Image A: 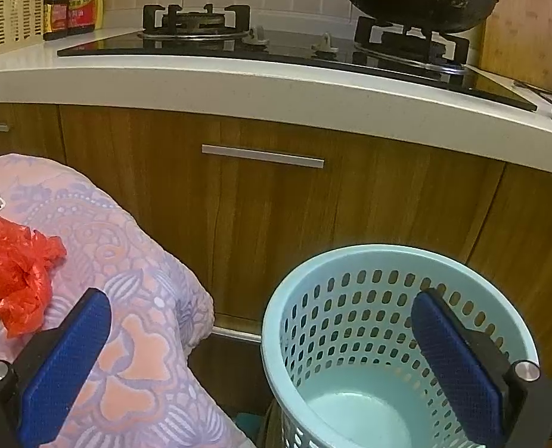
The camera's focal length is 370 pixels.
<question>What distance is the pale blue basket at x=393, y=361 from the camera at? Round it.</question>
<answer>About 18 inches from the camera.</answer>
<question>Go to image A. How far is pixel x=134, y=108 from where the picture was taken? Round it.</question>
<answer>Roughly 16 inches.</answer>
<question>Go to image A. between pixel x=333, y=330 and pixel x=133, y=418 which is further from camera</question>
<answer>I think pixel x=333, y=330.</answer>
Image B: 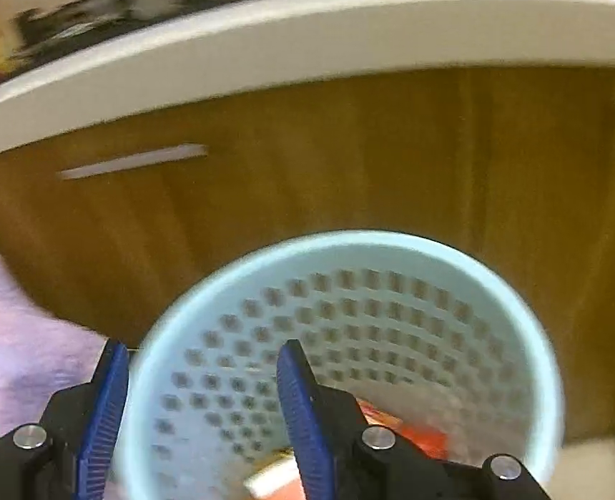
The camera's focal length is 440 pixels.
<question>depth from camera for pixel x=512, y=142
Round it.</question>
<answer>Roughly 13 inches from the viewpoint.</answer>
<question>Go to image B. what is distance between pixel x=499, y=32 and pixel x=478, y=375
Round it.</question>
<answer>9 inches or so.</answer>
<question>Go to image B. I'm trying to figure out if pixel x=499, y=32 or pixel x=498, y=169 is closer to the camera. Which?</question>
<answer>That's pixel x=499, y=32.</answer>
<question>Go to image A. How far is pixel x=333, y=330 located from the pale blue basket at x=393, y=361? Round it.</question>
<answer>Close to 4 inches.</answer>
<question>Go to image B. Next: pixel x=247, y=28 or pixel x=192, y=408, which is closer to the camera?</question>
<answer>The closer one is pixel x=247, y=28.</answer>
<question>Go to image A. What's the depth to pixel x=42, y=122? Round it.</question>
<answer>Estimated at 17 inches.</answer>
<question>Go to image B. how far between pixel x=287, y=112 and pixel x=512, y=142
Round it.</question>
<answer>Straight line: 7 inches.</answer>
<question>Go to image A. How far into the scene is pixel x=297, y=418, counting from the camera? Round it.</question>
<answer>Maybe 9 inches.</answer>
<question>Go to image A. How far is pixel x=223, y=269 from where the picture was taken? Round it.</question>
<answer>I'd say 21 inches.</answer>
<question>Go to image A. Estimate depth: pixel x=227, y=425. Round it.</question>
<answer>The camera is 9 inches from pixel x=227, y=425.</answer>
